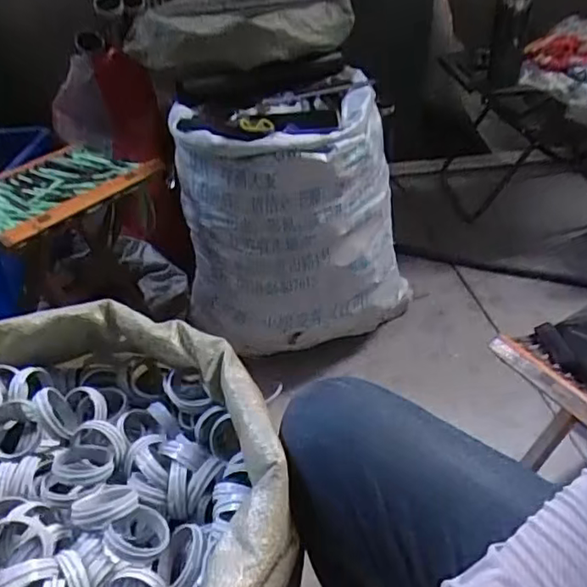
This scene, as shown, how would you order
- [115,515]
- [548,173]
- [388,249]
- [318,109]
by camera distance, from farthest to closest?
[548,173] > [388,249] > [318,109] > [115,515]

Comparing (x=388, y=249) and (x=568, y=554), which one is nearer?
(x=568, y=554)

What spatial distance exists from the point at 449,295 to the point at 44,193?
0.885 metres

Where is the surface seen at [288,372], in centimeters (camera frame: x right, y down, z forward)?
(-1.0, 16.5, 119.8)

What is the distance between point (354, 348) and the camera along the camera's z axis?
1.233 m

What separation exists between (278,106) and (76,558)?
0.793 m

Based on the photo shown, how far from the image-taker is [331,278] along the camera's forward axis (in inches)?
42.19

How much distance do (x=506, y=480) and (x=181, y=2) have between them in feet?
4.013

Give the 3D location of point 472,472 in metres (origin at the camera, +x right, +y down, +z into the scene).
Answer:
(0.144, 0.143, 0.462)

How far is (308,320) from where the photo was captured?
1112 millimetres

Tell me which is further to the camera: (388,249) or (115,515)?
(388,249)

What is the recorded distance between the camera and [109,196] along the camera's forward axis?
38.16 inches

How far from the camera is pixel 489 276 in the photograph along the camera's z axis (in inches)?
53.88

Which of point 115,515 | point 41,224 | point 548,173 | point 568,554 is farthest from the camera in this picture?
point 548,173

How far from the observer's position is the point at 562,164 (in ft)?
5.541

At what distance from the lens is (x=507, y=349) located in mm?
792

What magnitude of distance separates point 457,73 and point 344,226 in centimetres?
83.4

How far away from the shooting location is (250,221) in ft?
3.198

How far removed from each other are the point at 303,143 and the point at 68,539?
25.35 inches

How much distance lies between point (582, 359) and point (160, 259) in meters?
0.857

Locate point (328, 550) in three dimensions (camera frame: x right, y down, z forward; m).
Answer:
(0.031, 0.226, 0.508)

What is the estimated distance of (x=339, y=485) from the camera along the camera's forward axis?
0.470m
